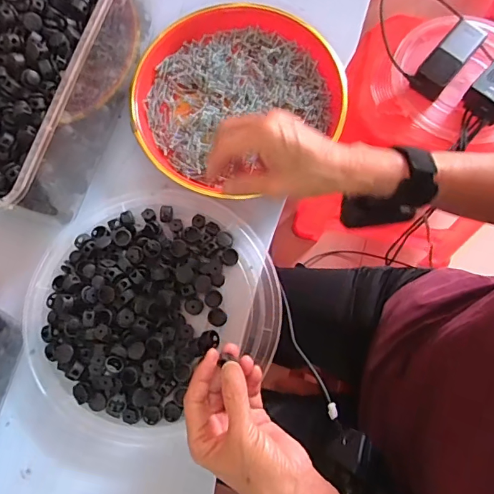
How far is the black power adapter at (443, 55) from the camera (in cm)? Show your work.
Edge pixels: (474, 25), (419, 93)
True size ~ 14.4 cm
Size in the image = sqrt((474 - 419)**2 + (93 - 25)**2) = 87 px
Focal length ~ 450 px
Distance from the camera = focal length * true size / size in the image = 450 * 14.4 / 87 = 74.5 cm
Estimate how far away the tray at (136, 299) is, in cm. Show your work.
Edge pixels: (22, 314), (279, 314)
True size ~ 24.1 cm
Size in the image = 279 - 22 = 257 px
Distance from the camera = focal length * true size / size in the image = 450 * 24.1 / 257 = 42.2 cm
